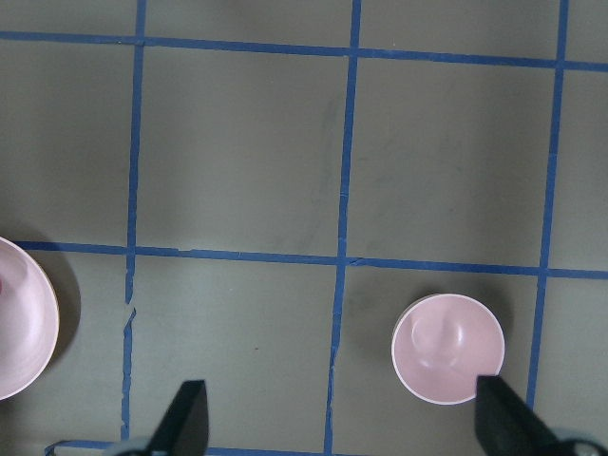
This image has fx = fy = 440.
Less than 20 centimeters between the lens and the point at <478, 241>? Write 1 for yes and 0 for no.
0

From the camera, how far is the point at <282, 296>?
~51.5 centimeters

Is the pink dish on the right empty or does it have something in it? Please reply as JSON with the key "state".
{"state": "empty"}

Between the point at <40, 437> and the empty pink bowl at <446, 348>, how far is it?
~49.5 centimeters

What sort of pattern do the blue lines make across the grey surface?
The blue lines cross each other to form a grid of large rectangles.

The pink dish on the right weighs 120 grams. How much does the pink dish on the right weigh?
The pink dish on the right weighs 120 grams.

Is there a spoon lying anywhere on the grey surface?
No, there is no spoon on the surface.

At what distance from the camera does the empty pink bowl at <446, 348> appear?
~51.8 centimeters

